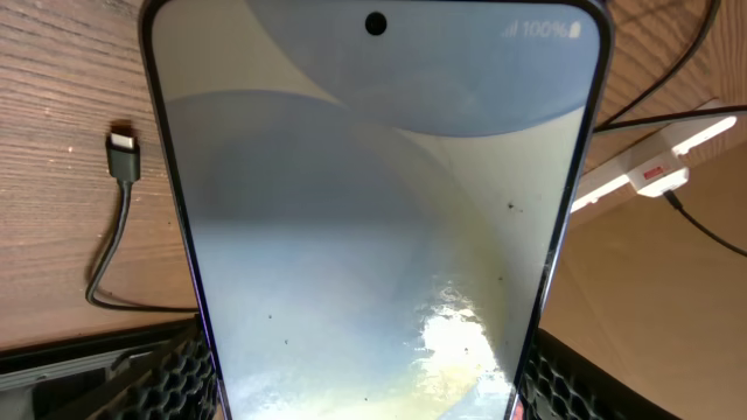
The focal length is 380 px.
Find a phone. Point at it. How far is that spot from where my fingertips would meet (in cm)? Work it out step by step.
Where the fingertips would meet: at (370, 344), depth ≈ 9.5 cm
Phone: at (377, 121), depth ≈ 6.5 cm
Ahead = object depth − fingertip depth = 6.5 − 9.5 = -3.0 cm
Right of the fingertips ≈ 0.1 cm
Down from the fingertips ≈ -4.9 cm
Total distance = √(ahead² + right² + down²) = √((-3.0)² + 0.1² + (-4.9)²) = 5.7 cm
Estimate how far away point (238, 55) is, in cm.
6.1
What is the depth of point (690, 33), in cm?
24.5
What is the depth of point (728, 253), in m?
0.68
